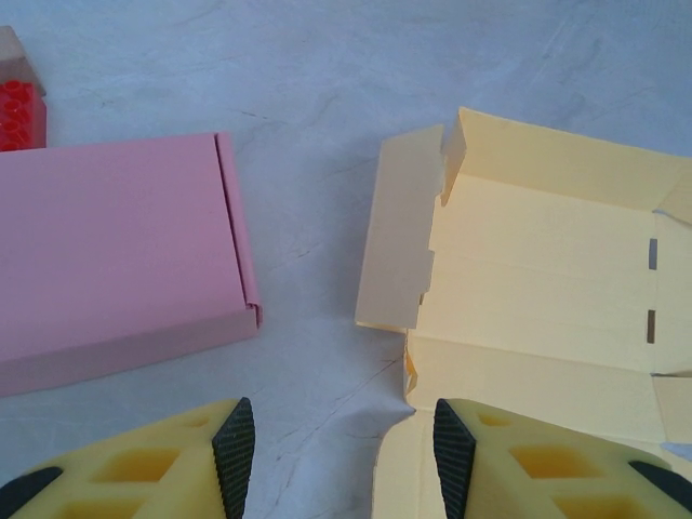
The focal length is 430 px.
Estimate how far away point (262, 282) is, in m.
0.240
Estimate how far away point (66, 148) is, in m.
0.206
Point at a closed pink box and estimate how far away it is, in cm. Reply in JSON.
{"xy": [112, 254], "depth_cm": 18.8}
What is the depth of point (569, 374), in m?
0.241
